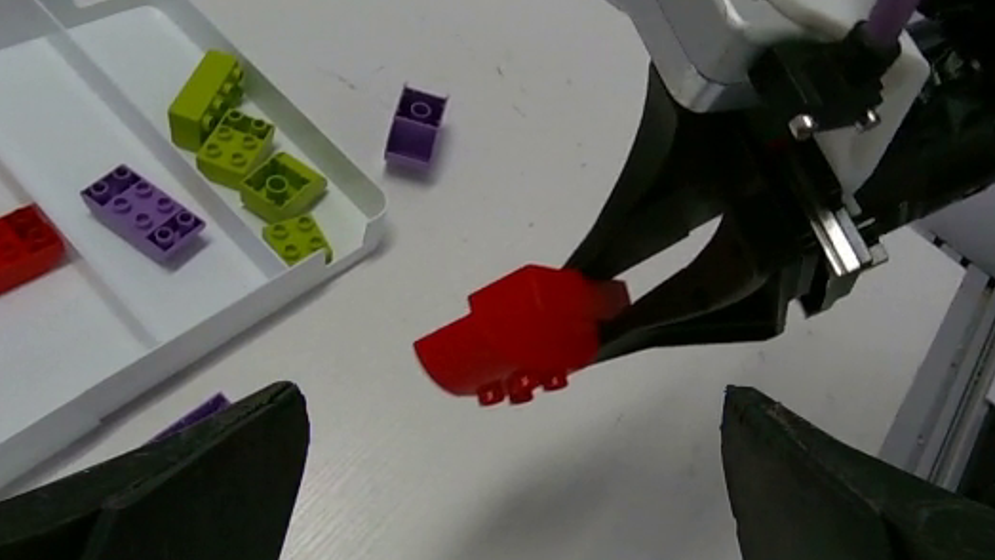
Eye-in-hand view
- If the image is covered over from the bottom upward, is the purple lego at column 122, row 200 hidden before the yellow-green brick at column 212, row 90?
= yes
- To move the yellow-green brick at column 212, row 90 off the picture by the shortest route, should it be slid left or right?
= left
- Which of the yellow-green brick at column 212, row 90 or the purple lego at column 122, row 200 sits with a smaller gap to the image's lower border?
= the purple lego
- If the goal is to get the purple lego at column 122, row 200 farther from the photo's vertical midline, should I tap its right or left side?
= right
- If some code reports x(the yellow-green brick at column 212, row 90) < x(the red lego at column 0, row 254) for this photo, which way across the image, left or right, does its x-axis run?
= left
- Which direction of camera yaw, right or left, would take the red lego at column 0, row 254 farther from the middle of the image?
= right
